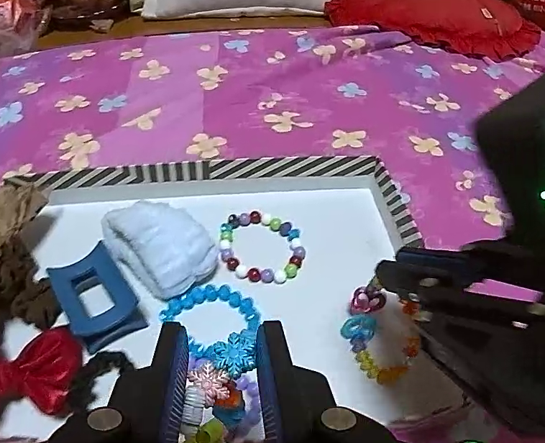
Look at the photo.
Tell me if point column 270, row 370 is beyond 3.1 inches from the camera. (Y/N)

Y

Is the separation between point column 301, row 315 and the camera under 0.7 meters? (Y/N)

Y

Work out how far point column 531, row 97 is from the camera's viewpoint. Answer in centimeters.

~10.2 centimeters

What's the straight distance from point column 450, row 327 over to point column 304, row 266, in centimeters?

~17.2 centimeters

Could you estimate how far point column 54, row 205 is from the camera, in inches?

~14.1 inches

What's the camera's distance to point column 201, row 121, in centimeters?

~45.7 centimeters

